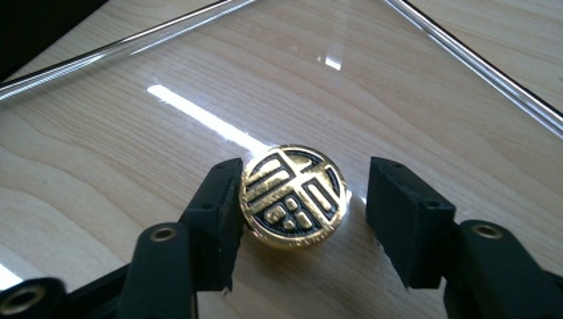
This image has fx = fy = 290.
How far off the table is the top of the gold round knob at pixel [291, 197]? 1.9 cm
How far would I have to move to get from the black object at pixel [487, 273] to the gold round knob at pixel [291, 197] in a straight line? 5.7 cm
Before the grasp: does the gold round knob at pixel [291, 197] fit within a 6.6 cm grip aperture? yep
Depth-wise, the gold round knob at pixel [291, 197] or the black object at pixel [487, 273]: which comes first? the black object
